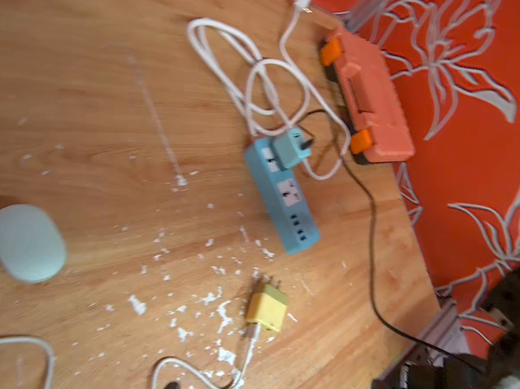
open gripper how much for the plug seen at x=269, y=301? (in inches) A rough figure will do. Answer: 2 in
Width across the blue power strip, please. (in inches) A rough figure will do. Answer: 2 in
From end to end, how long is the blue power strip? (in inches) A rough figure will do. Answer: 6 in
